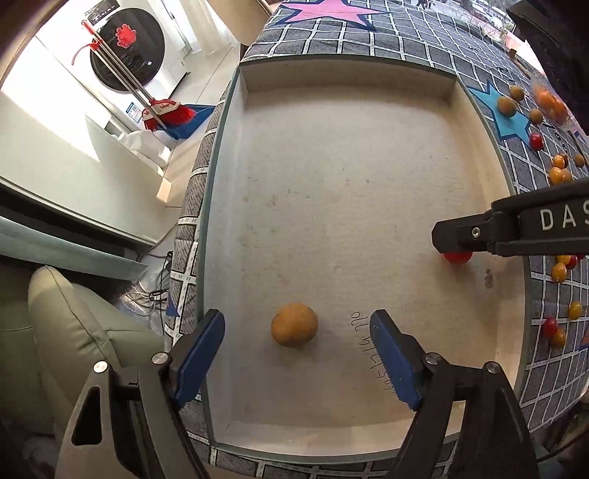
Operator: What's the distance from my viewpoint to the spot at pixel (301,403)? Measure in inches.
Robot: 4.8in
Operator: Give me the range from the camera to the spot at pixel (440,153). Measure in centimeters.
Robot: 14.7cm
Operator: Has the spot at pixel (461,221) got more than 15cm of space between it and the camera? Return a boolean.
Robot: false
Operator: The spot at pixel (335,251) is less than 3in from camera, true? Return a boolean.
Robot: false
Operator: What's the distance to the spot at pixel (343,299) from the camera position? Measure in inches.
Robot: 5.3in
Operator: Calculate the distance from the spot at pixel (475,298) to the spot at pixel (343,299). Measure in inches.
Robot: 4.0in
